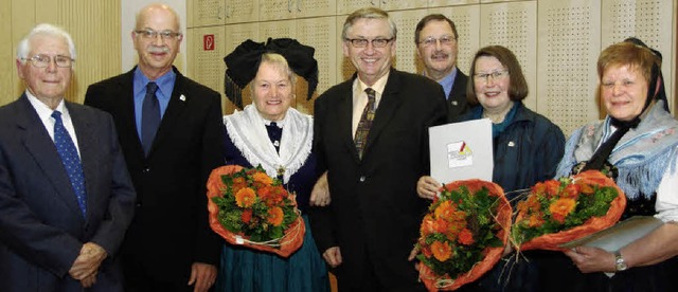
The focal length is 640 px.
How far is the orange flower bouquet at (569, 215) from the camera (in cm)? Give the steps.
Edge pixels: (511, 241), (621, 189)
Actual size ≈ 41.6 cm
Size in the image = sqrt((621 - 511)^2 + (241 - 189)^2) = 122 px
Distance = focal length * actual size / size in the image = 640 * 41.6 / 122 = 218.2 cm
